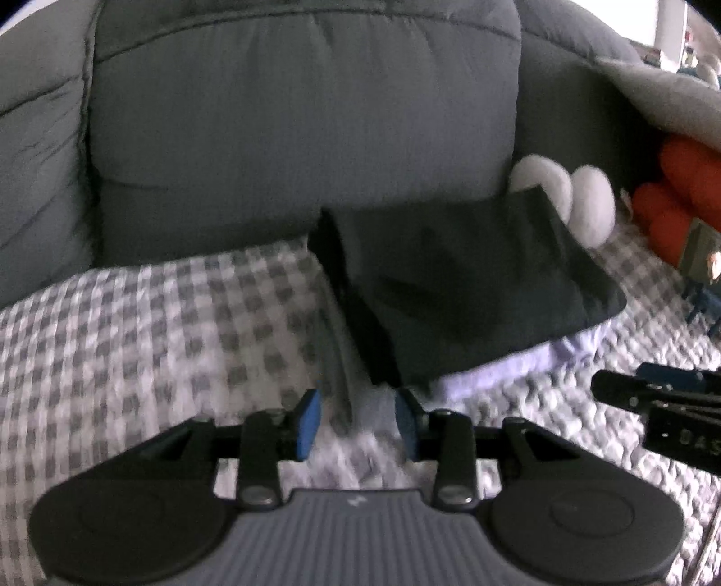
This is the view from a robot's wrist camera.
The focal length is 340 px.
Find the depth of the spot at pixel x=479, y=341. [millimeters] 183 millimeters or so.
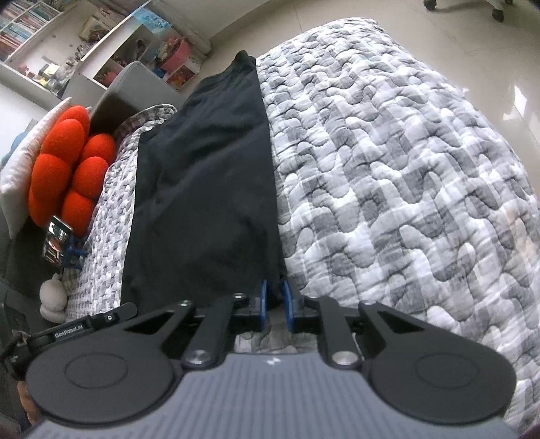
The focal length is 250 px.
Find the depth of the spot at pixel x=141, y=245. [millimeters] 275 millimeters or so.
